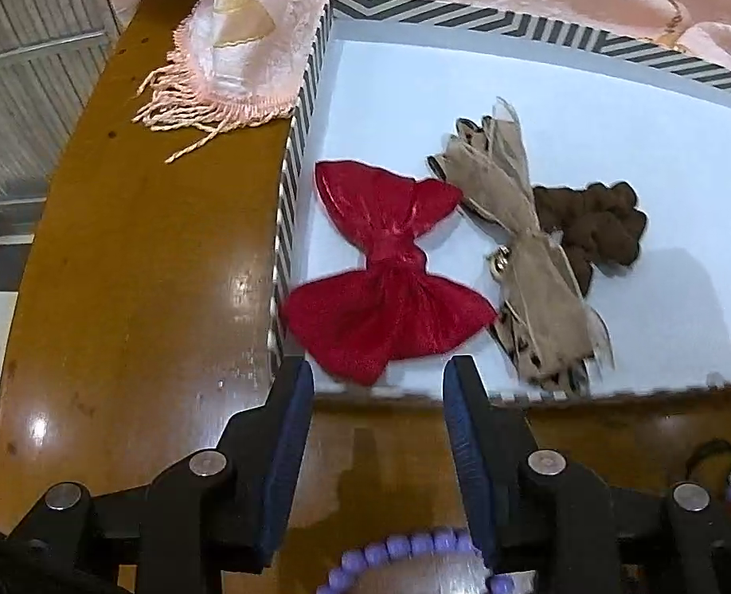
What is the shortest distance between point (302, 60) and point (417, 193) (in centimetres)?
12.1

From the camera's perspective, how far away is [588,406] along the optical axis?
203 millimetres

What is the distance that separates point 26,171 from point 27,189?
7.2cm

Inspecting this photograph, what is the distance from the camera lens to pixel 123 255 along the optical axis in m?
0.227

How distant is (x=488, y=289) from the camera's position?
22.2 centimetres

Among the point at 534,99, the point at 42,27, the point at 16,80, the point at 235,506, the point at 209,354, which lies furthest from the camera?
the point at 16,80

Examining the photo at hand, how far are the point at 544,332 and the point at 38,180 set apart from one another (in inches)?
46.00

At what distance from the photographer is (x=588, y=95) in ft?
0.903

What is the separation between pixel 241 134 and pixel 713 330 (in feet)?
0.939

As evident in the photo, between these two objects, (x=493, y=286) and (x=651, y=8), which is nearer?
(x=493, y=286)

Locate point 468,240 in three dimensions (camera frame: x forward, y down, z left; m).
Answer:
(0.230, -0.027, -0.050)

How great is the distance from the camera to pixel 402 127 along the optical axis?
0.836 feet

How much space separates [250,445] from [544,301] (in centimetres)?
13.8

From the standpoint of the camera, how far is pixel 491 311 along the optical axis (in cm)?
19.1

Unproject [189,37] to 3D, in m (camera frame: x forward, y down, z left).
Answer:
(0.280, -0.171, 0.121)

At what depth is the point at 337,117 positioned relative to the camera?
10.05 inches

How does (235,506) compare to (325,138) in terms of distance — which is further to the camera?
(325,138)

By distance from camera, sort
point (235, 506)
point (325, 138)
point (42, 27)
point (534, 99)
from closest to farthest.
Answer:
point (235, 506)
point (325, 138)
point (534, 99)
point (42, 27)

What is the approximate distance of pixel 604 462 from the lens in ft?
0.635

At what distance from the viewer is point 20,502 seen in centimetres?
17.4

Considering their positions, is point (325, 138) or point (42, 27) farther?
point (42, 27)

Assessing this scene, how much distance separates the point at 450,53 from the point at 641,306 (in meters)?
0.192

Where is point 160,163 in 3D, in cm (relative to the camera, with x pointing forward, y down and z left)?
(25.0, -7.2, 11.6)
